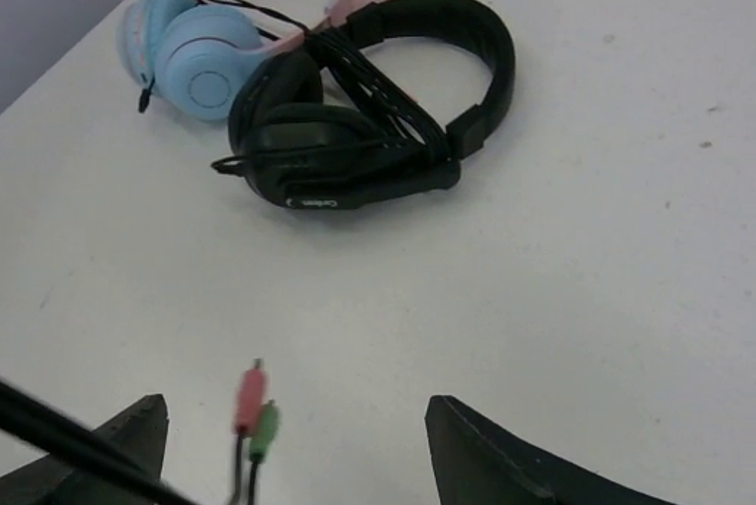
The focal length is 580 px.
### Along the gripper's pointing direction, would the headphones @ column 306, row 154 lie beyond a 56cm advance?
no

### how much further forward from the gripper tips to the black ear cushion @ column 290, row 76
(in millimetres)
approximately 291mm

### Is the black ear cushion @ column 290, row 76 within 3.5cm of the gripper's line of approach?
no

